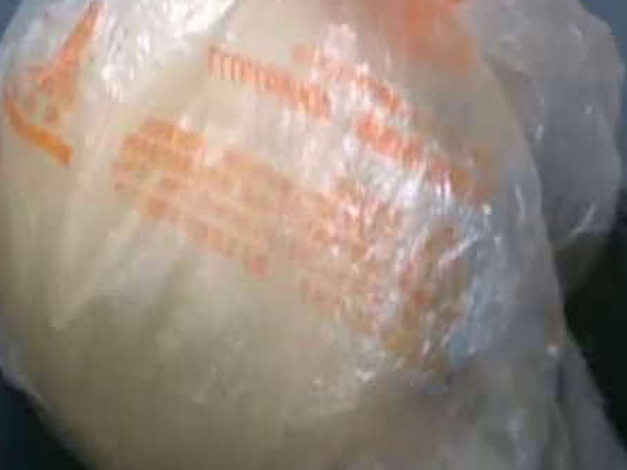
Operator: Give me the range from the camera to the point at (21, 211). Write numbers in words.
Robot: three inches
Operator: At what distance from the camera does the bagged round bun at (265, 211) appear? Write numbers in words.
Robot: three inches
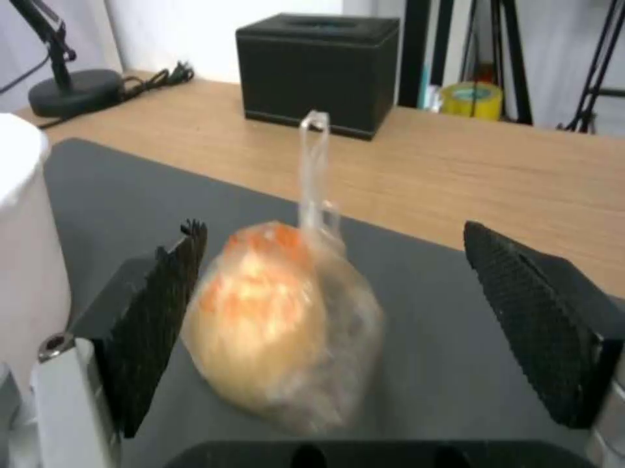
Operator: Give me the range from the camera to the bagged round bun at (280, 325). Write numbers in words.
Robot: six inches
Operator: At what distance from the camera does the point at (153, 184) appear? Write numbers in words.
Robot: thirteen inches
